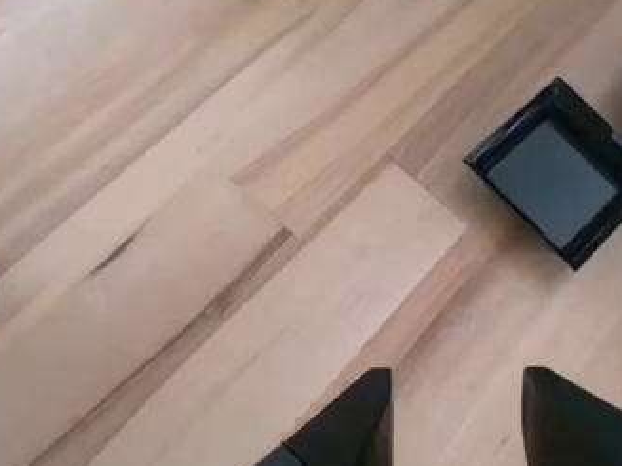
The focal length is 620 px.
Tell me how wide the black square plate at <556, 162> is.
About 62mm.
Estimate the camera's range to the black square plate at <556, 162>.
About 256mm.
